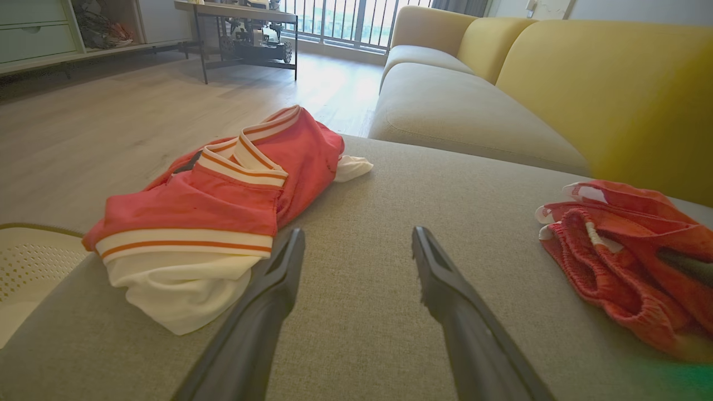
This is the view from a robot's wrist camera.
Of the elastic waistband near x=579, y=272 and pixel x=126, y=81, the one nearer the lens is the elastic waistband near x=579, y=272.
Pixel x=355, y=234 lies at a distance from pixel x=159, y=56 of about 303cm.
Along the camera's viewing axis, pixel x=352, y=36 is 357cm out.
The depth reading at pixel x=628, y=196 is 22cm.
